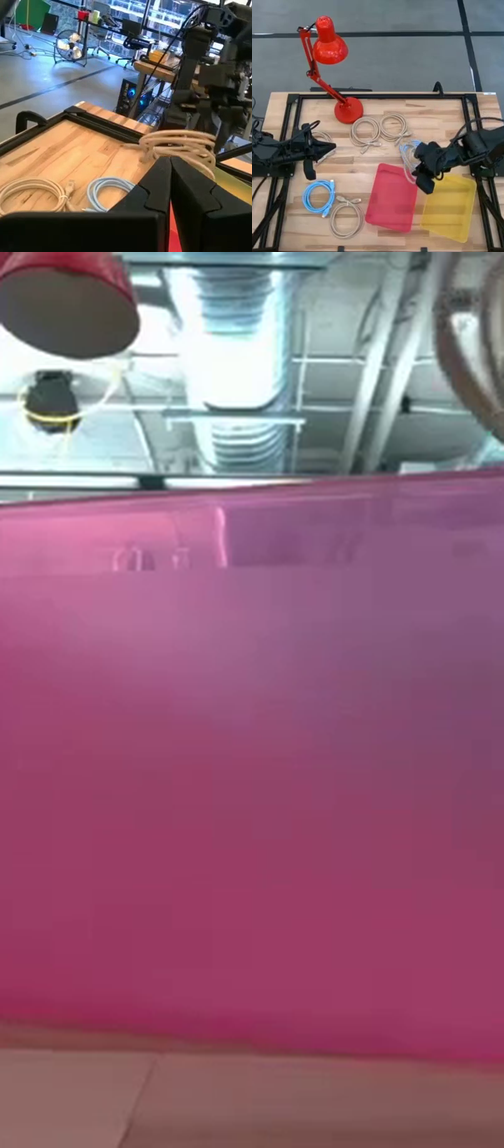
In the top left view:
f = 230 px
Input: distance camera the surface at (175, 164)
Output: Roughly 9.3 centimetres
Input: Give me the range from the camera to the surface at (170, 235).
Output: Roughly 51.0 centimetres
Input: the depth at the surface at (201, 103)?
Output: Roughly 38.6 centimetres
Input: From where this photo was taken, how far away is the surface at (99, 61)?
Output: Roughly 542.8 centimetres
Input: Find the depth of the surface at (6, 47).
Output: Roughly 453.4 centimetres
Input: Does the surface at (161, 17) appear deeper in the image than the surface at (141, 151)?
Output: Yep
